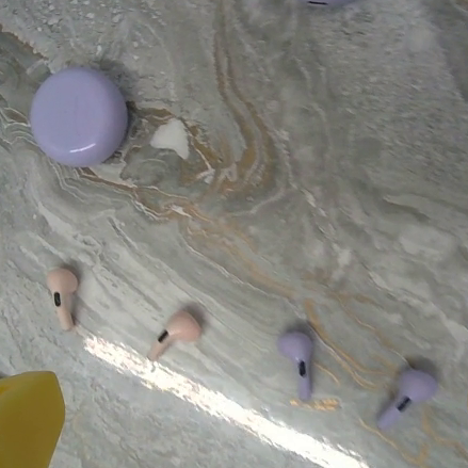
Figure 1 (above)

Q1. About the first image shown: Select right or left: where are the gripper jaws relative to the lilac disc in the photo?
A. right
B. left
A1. A.

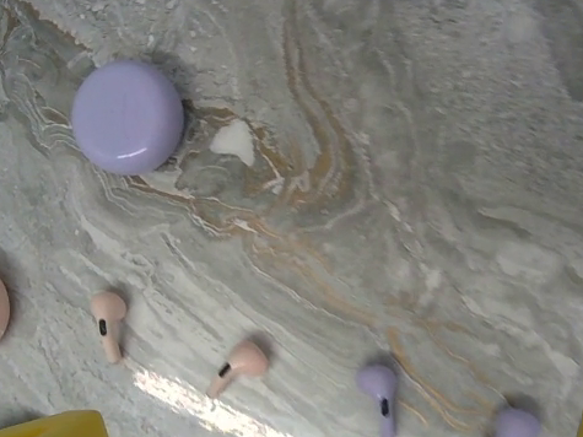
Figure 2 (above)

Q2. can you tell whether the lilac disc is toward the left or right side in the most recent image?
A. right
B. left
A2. B.

